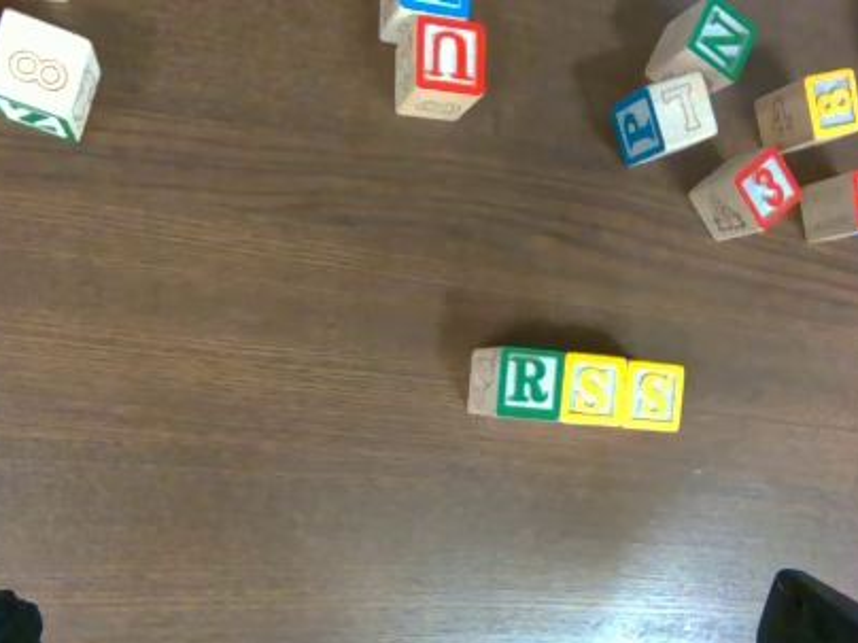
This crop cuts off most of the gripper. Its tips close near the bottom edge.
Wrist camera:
**Question:** gripper axis vs the yellow-faced cube located at [597, 372]: inside 4.9 centimeters?
A: No B: Yes
**Answer:** A

**Question:** Along the direction of approach, how far does the yellow-faced cube located at [597, 372] lie ahead of the tips?
A: 14 centimeters B: 20 centimeters C: 10 centimeters
**Answer:** B

